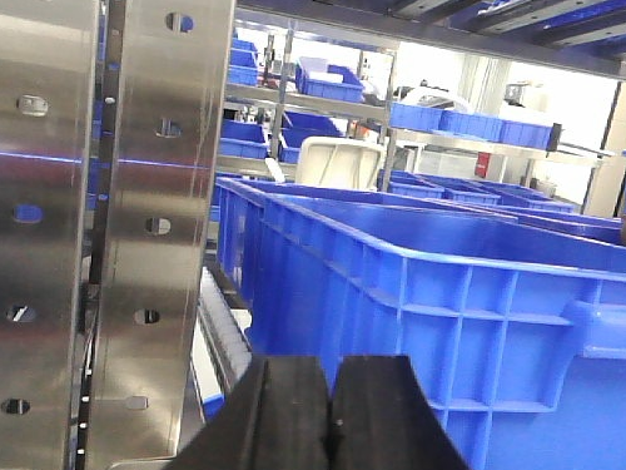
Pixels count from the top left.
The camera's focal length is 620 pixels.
Depth reading at the large blue plastic bin near (496, 322)? Round it.
=> 33 cm
What's the as-the-crow-flies distance from the large blue plastic bin near (496, 322) to point (195, 458)? Round it.
=> 28 cm
Quick one: point (222, 327) or point (570, 58), which is farther out from the camera?
=> point (570, 58)
Find the distance between point (379, 281) and the camera. Round it.
=> 34 cm
